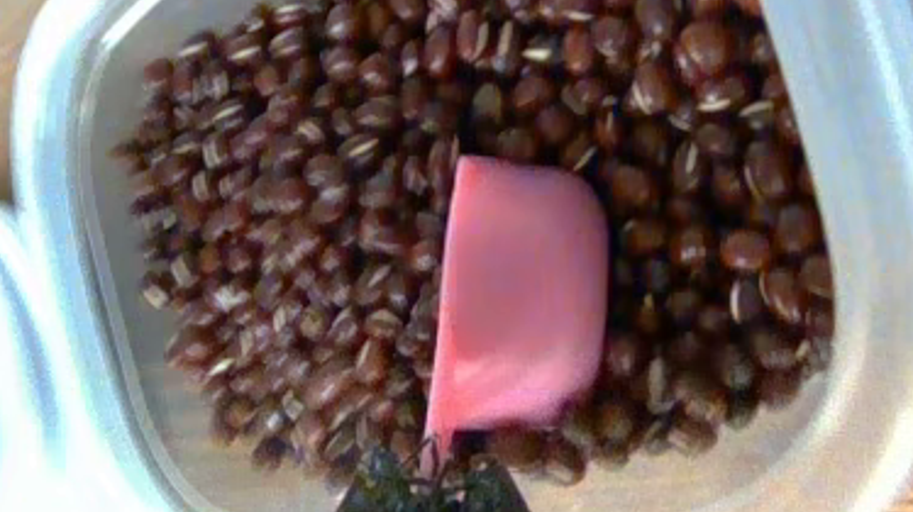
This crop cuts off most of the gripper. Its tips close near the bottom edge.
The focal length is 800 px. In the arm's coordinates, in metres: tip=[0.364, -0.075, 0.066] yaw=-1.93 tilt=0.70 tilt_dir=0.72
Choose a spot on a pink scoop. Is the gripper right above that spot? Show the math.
Pink scoop: at (523, 276)
Spot straight below the gripper: (534, 440)
Gap right in the picture: about -0.001 m
Gap up in the picture: about 0.024 m
Picture right, in the arm's axes = (cos(yaw), sin(yaw)) = (cos(-1.93), sin(-1.93)) = (-0.352, -0.936)
Picture up, in the arm's axes = (-sin(yaw), cos(yaw)) = (0.936, -0.352)
Move = gap right * picture right + gap up * picture up = -0.001 * (-0.352, -0.936) + 0.024 * (0.936, -0.352) = (0.023, -0.008) m
Goal = tip + move = (0.364, -0.075) + (0.023, -0.008) = (0.387, -0.083) m
Distance to move = sqrt(0.023^2 + (-0.008)^2) = 0.024 m
Lined up (within 0.02 m)? 0.024 >= 0.02, so no
